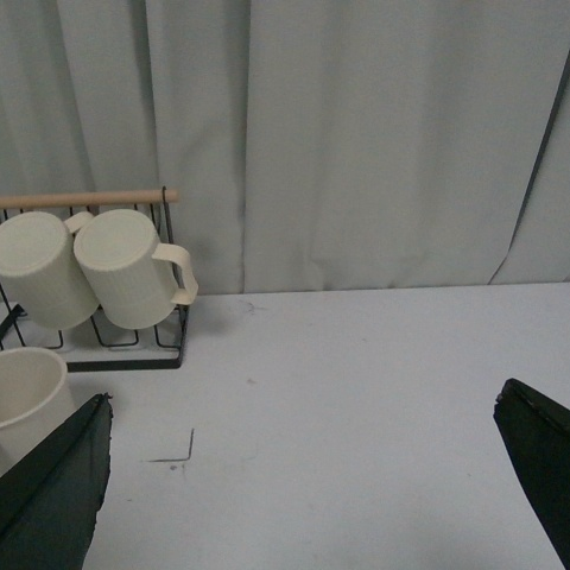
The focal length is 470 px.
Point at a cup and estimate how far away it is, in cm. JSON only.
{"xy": [125, 261], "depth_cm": 40.5}
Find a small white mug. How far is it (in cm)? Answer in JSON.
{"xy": [12, 397], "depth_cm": 40.7}
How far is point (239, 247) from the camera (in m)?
0.581
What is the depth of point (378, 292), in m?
0.629
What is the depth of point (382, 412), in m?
0.444
